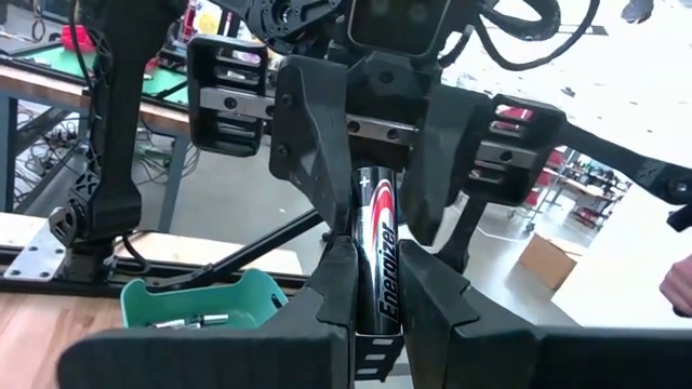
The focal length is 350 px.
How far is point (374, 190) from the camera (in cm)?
10.7
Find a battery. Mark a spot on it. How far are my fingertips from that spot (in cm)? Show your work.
Where the fingertips would meet: at (380, 258), depth ≈ 11.0 cm
Battery: at (373, 226), depth ≈ 10.2 cm
Ahead = object depth - fingertip depth = 10.2 - 11.0 = -0.8 cm
Right of the fingertips ≈ -0.3 cm
Down from the fingertips ≈ -1.1 cm
Total distance = √(ahead² + right² + down²) = √((-0.8)² + (-0.3)² + (-1.1)²) = 1.4 cm
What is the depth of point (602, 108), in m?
3.87
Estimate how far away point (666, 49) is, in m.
3.40
